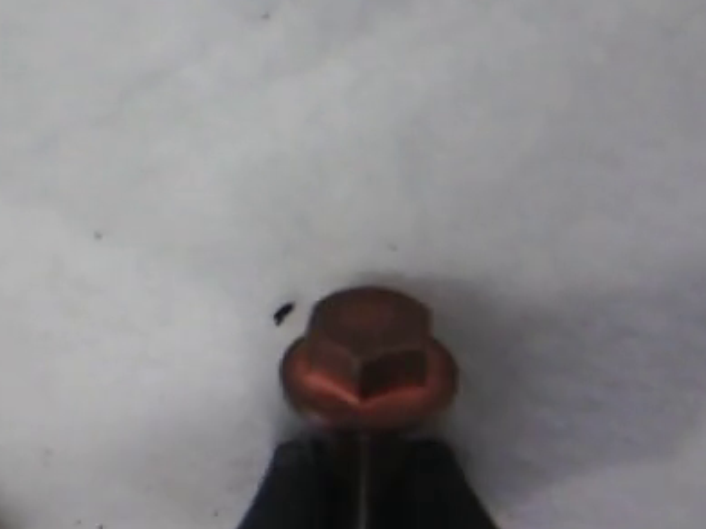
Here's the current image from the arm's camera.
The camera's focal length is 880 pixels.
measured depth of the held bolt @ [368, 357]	9.6cm
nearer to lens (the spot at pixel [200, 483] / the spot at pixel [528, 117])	the spot at pixel [528, 117]
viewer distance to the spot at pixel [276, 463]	10.2cm
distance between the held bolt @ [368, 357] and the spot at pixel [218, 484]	3.7cm
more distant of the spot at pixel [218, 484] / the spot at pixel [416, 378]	the spot at pixel [218, 484]
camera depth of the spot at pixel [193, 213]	10.5cm
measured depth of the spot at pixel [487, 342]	10.8cm
